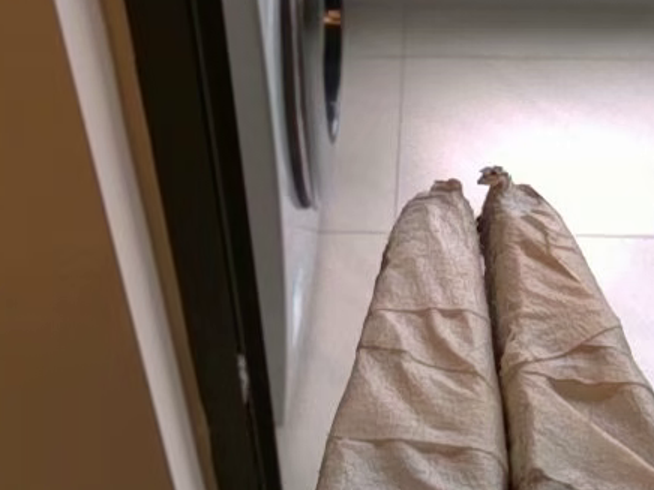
Which one is more distant from the lens: the spot at 105,84 or the spot at 570,54?
=> The spot at 570,54
Which one is more distant from the lens: the spot at 213,57 or the spot at 255,101?
=> The spot at 255,101
Which one is more distant from the lens: the spot at 558,57 or the spot at 605,221?
=> The spot at 558,57
I want to know how far the spot at 23,164 is from the camera.
=> Approx. 546 mm
